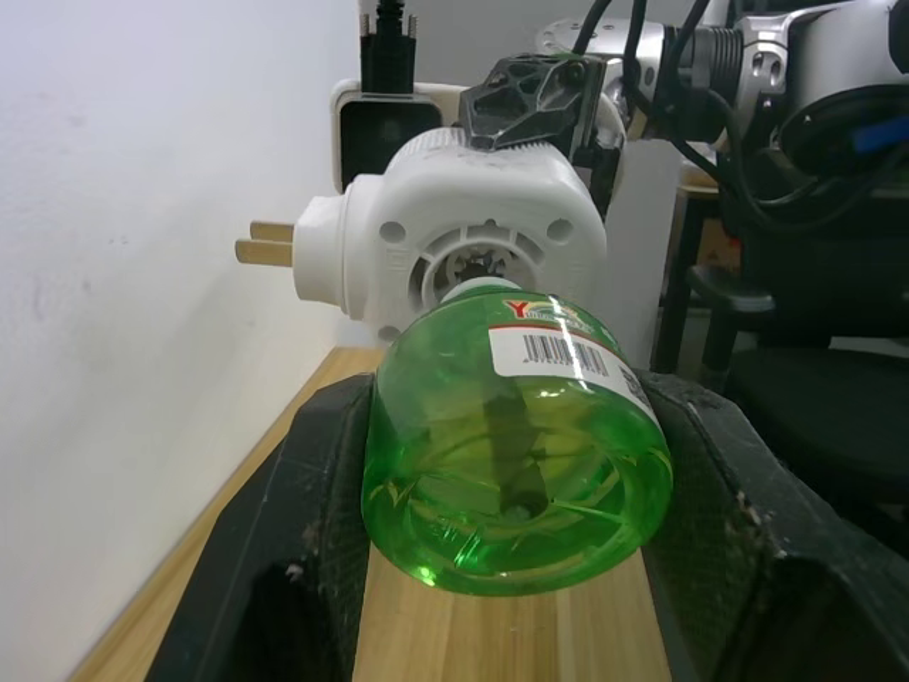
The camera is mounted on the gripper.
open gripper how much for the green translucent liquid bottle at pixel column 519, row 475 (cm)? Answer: 4.1 cm
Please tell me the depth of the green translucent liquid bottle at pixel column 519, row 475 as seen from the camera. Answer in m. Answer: 0.075 m
